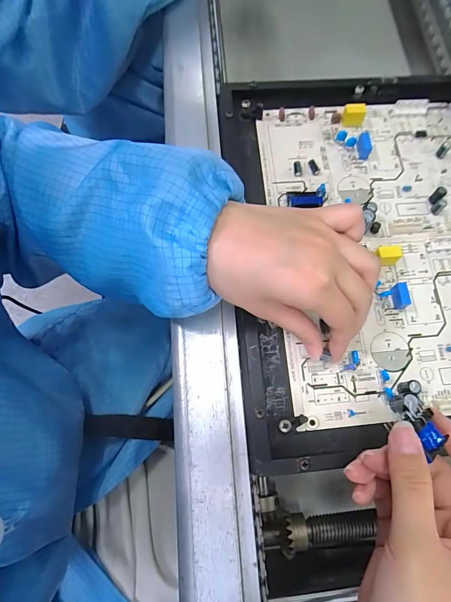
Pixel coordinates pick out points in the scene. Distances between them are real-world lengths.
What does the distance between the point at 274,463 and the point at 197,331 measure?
102 mm

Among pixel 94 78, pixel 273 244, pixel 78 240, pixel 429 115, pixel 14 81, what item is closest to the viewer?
pixel 273 244

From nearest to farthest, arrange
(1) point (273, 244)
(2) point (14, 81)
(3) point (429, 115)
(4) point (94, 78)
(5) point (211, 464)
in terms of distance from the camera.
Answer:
(1) point (273, 244), (5) point (211, 464), (3) point (429, 115), (2) point (14, 81), (4) point (94, 78)

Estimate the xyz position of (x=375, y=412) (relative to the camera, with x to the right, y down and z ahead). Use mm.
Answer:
(107, 79, 228)

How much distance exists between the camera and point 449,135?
29.9 cm

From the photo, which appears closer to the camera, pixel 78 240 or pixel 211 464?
pixel 211 464

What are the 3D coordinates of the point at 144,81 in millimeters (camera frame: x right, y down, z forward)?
(-101, -280, 461)

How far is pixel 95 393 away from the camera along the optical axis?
374 millimetres

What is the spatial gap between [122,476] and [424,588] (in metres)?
0.29

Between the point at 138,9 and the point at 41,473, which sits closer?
the point at 41,473

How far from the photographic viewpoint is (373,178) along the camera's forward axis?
29.0cm

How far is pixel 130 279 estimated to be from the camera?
223mm

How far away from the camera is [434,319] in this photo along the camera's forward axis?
24.8cm

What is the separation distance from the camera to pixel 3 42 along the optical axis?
30.7cm

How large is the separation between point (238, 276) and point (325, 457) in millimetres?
134

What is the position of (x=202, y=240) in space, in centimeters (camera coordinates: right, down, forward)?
(-1.1, -3.2, 18.9)

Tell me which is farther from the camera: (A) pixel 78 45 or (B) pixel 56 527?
(A) pixel 78 45

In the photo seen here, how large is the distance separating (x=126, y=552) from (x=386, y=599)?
0.30m

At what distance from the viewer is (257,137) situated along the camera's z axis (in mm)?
307

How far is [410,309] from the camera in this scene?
0.25 meters

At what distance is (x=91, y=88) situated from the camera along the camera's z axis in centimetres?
37.7

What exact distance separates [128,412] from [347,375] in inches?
9.47

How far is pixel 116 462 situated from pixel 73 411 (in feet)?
0.27
